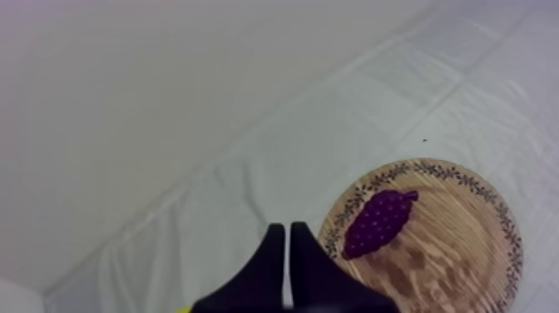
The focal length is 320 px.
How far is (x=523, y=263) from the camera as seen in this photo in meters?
0.355

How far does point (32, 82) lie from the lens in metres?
0.371

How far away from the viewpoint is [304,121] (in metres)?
0.634

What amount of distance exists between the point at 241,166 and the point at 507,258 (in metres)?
0.502

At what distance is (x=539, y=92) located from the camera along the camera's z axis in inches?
18.53

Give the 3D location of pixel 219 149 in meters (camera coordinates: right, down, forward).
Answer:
(-0.118, -0.019, 0.626)

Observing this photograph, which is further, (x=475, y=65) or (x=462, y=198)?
(x=475, y=65)

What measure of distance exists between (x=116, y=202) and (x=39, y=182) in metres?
0.162

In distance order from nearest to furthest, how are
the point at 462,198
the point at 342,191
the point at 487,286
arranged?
the point at 487,286 < the point at 462,198 < the point at 342,191

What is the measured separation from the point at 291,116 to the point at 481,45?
1.503 feet

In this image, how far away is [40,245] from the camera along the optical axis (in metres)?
0.489

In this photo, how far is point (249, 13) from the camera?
20.01 inches

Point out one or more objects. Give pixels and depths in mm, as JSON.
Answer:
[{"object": "grapes", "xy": [379, 222], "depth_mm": 477}]

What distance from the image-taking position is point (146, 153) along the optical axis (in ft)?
1.801

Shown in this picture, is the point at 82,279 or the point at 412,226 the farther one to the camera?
the point at 82,279

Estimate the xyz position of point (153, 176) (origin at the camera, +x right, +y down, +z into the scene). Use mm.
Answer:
(-239, 32, 580)

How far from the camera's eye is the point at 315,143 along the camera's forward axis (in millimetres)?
605

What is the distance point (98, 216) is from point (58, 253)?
130 mm
